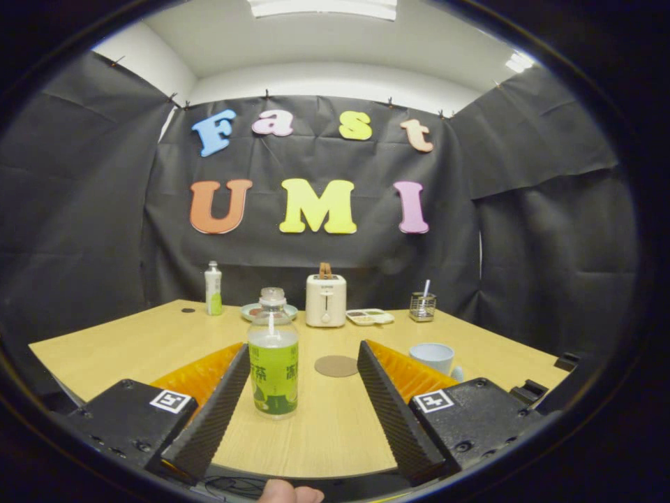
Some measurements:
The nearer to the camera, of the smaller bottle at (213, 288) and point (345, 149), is the smaller bottle at (213, 288).
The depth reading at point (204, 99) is 39.3 inches.
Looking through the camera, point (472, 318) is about 41.2 inches away.
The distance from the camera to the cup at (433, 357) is 10.9 inches.
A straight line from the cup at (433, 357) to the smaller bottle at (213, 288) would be 26.8 inches long.
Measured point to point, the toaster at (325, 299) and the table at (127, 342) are 22.6 inches apart.
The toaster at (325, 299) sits 26.2 inches from the camera.
